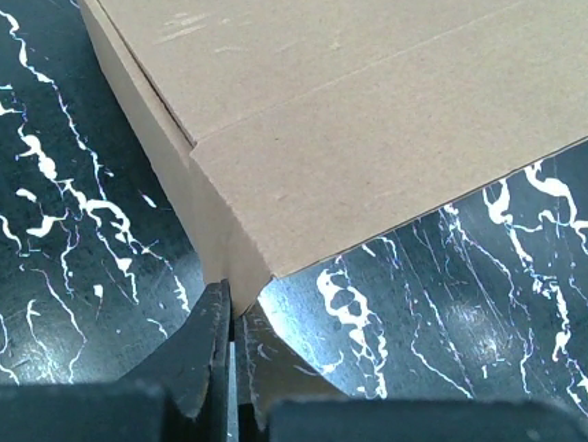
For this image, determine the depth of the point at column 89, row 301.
About 11.7 in.
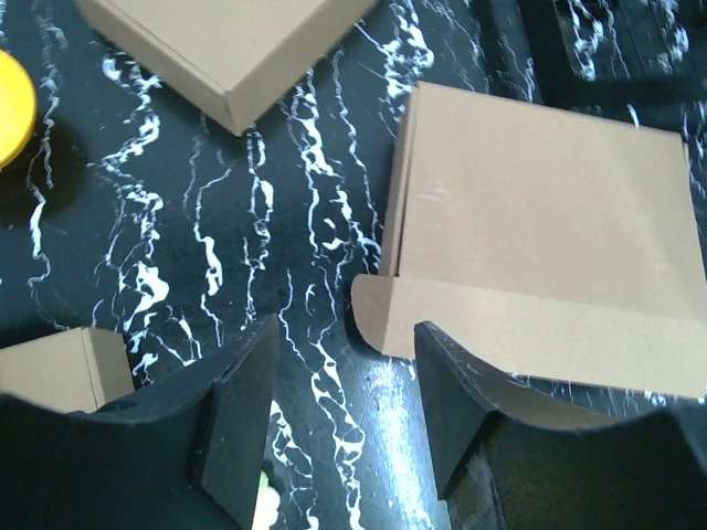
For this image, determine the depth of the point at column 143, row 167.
About 15.3 in.
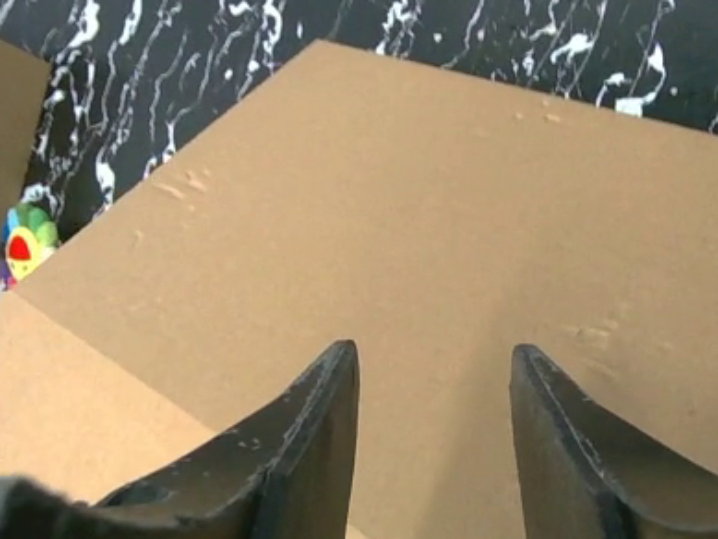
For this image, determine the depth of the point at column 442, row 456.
About 7.9 in.
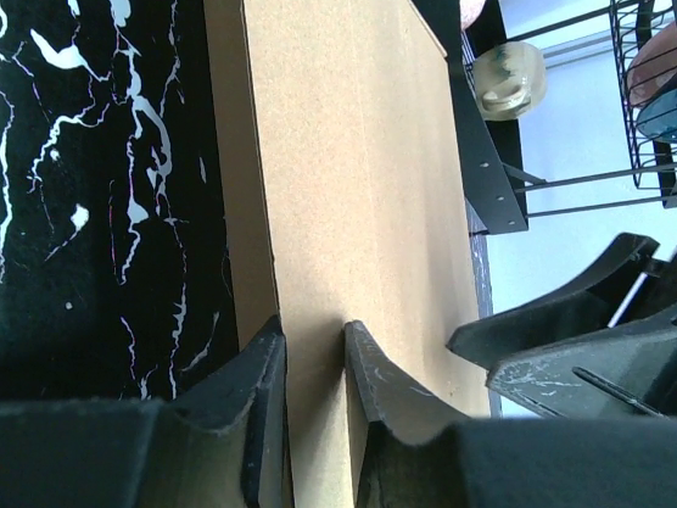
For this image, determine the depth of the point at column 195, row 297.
About 6.8 in.
